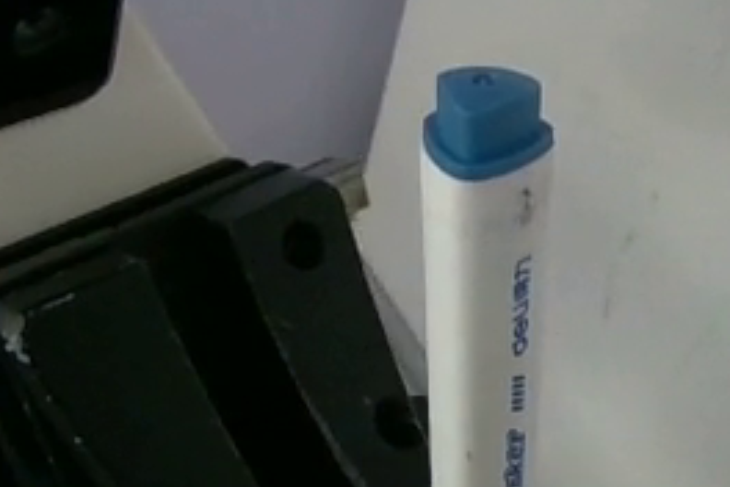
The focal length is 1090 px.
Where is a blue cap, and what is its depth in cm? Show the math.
Pixel: (488, 131)
Opposite edges: (488, 67), (488, 178)
Apparent size = 178 − 67 = 111 px
Actual size ≈ 1.1 cm
Distance from the camera = focal length × actual size / apparent size = 1090 × 1.1 / 111 = 10.8 cm
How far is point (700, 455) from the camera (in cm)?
41.0
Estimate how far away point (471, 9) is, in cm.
55.4
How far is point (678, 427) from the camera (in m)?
0.42
